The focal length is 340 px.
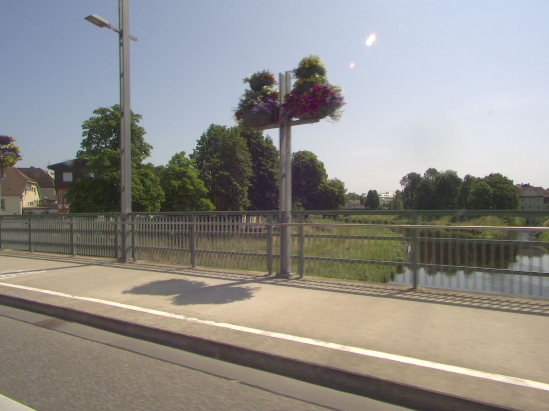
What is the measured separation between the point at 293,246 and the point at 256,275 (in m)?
31.0

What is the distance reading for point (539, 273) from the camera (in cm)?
486

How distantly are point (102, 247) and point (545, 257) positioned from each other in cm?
1025

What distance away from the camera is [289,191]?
6820 millimetres

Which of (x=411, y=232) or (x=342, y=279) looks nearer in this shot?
(x=411, y=232)

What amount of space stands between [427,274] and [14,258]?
37.2ft

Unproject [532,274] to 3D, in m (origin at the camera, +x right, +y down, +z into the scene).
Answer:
(3.77, 0.97, 4.89)

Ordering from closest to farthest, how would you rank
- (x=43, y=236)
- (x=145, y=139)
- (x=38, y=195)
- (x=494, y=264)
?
(x=494, y=264), (x=43, y=236), (x=145, y=139), (x=38, y=195)

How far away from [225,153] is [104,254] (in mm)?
43551

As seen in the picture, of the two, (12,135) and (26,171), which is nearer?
(12,135)

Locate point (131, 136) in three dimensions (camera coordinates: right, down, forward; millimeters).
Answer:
(-3944, -1828, 9353)

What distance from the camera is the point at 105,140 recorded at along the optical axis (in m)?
37.0

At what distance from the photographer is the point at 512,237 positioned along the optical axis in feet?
16.0

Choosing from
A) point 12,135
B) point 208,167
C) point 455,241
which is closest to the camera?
point 455,241

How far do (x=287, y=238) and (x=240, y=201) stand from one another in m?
50.2

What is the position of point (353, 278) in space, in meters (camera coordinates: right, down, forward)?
(7.37, 6.56, 31.34)

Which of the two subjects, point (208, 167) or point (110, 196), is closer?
point (110, 196)

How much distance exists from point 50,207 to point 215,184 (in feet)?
101

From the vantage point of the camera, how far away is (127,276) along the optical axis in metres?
7.19

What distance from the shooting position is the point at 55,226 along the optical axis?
11.0m

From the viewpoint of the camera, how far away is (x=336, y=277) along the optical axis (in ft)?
95.6

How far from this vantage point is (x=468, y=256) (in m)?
5.21

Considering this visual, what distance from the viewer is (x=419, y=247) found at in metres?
5.60
